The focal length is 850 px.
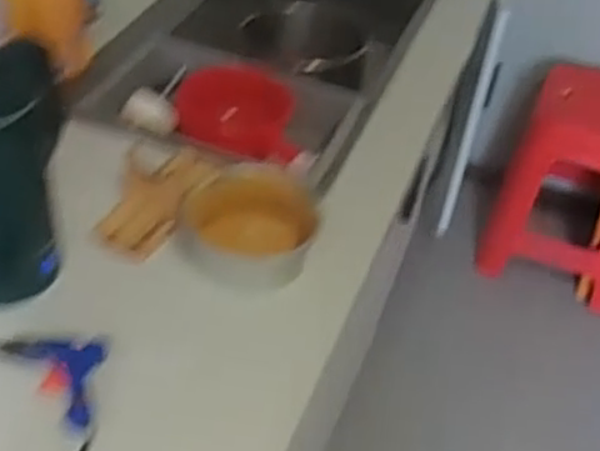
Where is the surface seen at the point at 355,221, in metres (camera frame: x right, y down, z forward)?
(0.073, -0.005, 1.118)

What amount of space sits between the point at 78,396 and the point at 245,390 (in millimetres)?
176

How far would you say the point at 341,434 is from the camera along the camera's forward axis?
1723 millimetres

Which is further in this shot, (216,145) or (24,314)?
(216,145)

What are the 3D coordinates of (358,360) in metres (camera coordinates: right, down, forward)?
(0.122, 0.282, 1.797)

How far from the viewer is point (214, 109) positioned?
1.314m

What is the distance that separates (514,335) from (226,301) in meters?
1.304

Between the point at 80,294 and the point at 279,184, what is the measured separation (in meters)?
0.277

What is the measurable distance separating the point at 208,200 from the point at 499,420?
4.344 feet

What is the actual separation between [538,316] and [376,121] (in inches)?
42.98

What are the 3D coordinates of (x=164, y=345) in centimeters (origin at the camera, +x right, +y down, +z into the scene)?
(-15.4, 13.6, 98.2)

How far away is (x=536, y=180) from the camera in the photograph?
6.809 ft

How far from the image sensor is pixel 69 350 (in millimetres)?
914

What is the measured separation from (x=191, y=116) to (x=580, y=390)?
1.348m

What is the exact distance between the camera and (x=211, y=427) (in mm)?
881

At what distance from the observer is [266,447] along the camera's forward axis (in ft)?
2.829

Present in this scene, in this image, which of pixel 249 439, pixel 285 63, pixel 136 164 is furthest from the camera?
pixel 285 63

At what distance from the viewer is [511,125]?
7.264 feet

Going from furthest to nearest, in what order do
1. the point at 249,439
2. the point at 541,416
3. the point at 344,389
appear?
the point at 541,416, the point at 344,389, the point at 249,439

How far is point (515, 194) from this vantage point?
211.5cm

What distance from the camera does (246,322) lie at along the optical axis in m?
1.016

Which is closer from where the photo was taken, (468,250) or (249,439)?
(249,439)
